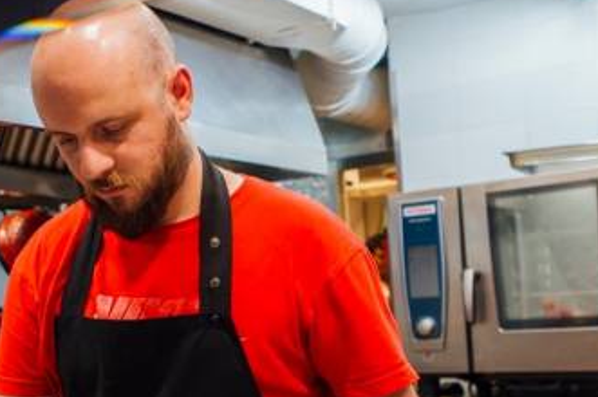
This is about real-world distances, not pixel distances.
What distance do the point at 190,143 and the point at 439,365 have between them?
7.76 ft

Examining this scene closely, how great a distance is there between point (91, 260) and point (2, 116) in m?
0.88

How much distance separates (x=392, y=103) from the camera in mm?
4417

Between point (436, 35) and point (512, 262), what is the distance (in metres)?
1.32

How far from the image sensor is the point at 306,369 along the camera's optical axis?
4.36 ft

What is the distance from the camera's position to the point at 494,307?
11.3 feet

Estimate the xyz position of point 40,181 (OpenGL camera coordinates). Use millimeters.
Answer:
(-882, 60, -2938)

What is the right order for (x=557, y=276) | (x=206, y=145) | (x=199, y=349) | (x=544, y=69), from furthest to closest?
(x=544, y=69) > (x=557, y=276) > (x=206, y=145) > (x=199, y=349)

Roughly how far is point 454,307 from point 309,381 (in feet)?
7.36

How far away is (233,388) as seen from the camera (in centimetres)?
128

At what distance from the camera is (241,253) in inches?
53.0

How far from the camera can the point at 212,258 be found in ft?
4.38

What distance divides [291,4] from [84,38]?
1.74 metres

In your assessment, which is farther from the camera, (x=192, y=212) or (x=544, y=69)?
(x=544, y=69)

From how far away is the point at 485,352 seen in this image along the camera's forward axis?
11.2 ft

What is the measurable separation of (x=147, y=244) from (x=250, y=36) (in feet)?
5.99

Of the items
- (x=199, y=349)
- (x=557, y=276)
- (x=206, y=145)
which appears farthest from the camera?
(x=557, y=276)

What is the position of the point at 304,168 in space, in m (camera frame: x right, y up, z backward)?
(0.01, 0.11, -3.24)

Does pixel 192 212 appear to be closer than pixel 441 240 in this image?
Yes

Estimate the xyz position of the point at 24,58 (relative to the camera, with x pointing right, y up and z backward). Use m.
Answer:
(-0.58, 0.29, -1.81)

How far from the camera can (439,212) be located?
3.57 m

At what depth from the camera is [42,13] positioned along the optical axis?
2.09m

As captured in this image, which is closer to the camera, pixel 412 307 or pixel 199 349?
pixel 199 349
